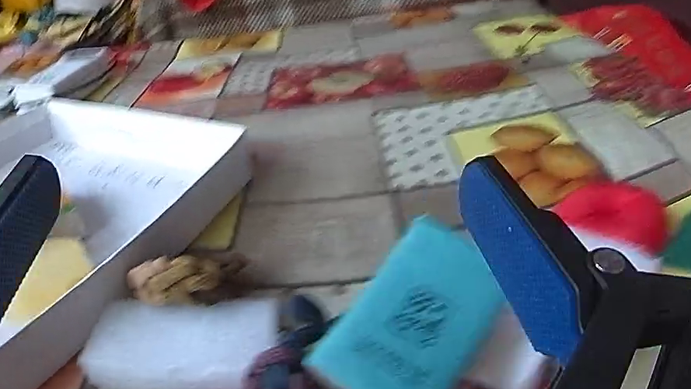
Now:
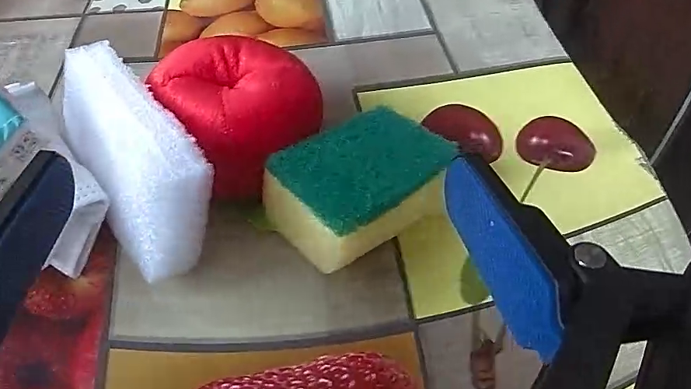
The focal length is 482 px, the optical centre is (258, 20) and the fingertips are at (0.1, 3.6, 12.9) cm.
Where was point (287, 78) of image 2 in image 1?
[644, 203]
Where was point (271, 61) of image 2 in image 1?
[631, 194]
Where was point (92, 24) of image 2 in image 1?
[407, 200]
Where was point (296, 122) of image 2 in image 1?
[659, 233]
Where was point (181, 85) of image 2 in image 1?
[591, 223]
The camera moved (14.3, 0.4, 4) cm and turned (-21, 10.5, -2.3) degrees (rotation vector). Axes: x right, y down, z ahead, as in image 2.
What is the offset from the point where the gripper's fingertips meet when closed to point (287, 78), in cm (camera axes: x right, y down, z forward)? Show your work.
Same point in image 1: (644, 203)
Lens distortion: too large to triangulate
Estimated depth ≈ 17.5 cm
Right of the camera = (x − centre x) × depth ÷ focal length = (287 − 258) × 17.5 ÷ 482 = 1.1 cm
Down from the camera = (y − centre y) × depth ÷ focal length = (78 − 20) × 17.5 ÷ 482 = 2.1 cm
From the fingertips = (right, down, depth) − fingertips = (1.1, 2.1, 17.5) − (0.1, 3.6, 12.9) = (1.0, -1.5, 4.6) cm
Between the fingers? no
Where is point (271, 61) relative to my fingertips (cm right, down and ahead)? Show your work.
Same point in image 1: (631, 194)
Lens distortion: too large to triangulate
Estimated depth ≈ 18.1 cm
Right of the camera = (x − centre x) × depth ÷ focal length = (271 − 258) × 18.1 ÷ 482 = 0.5 cm
Down from the camera = (y − centre y) × depth ÷ focal length = (61 − 20) × 18.1 ÷ 482 = 1.5 cm
From the fingertips = (right, down, depth) − fingertips = (0.5, 1.5, 18.1) − (0.1, 3.6, 12.9) = (0.4, -2.1, 5.2) cm
Between the fingers? no
